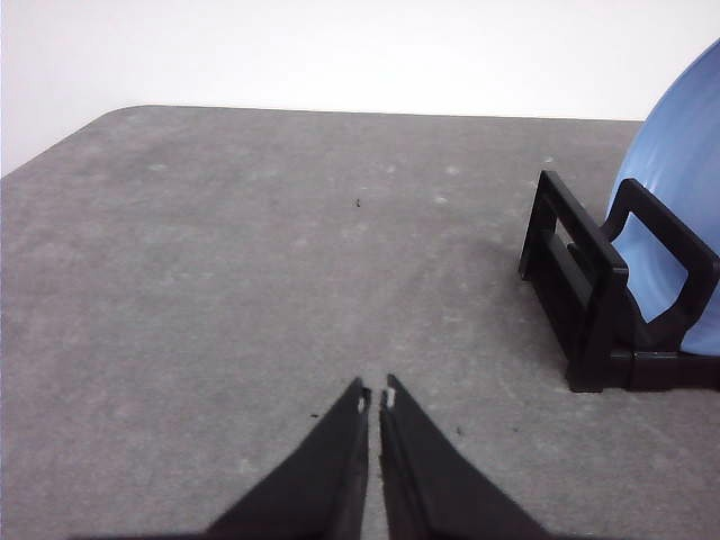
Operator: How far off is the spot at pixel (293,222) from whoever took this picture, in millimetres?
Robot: 436
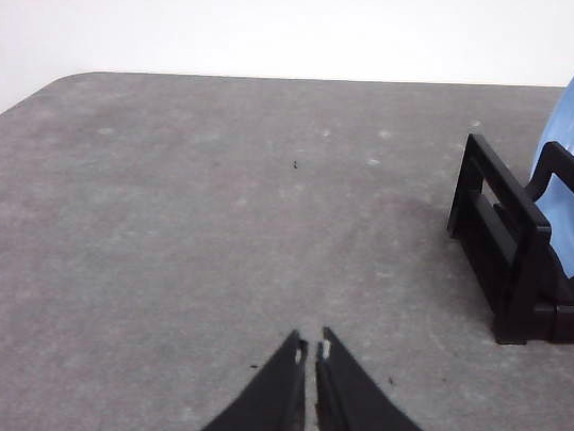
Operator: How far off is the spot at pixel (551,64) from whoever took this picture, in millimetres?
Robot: 668
